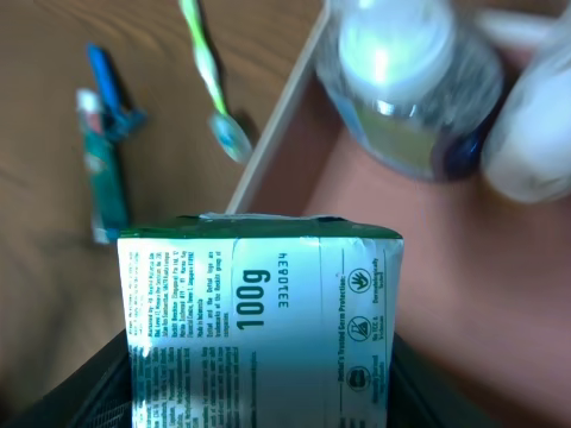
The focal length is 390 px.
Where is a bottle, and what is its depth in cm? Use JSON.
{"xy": [408, 69], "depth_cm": 14.0}
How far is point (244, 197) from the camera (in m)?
0.194
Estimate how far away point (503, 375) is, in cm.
20.9
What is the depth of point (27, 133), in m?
0.418
